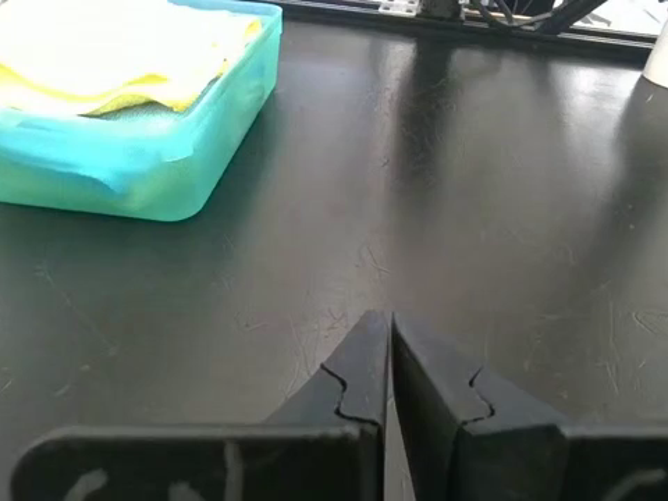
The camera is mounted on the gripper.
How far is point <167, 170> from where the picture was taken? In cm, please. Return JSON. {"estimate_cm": 26.1}
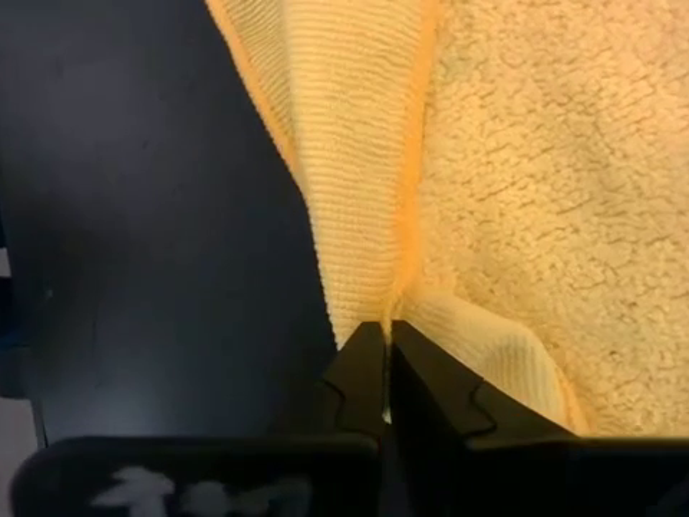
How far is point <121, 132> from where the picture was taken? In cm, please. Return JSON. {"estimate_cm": 18.0}
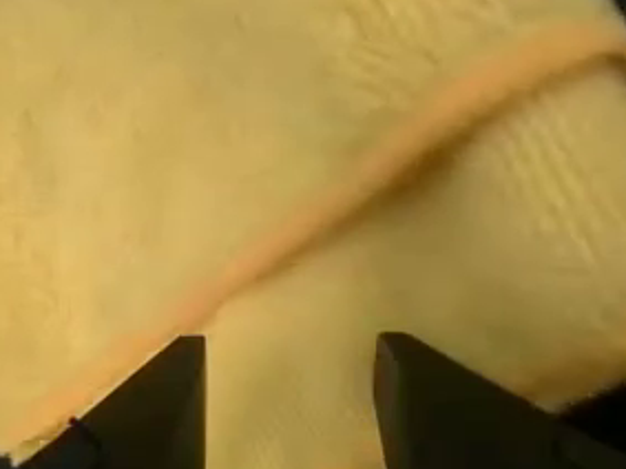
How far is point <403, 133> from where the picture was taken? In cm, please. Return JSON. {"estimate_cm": 10.8}
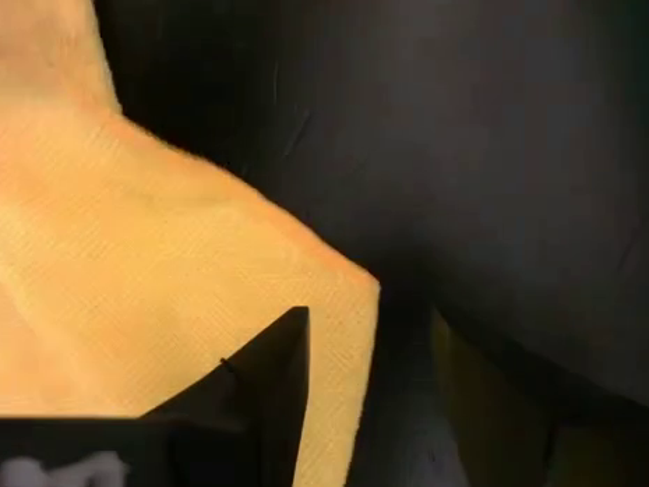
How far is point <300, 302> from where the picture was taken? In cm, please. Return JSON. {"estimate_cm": 14.1}
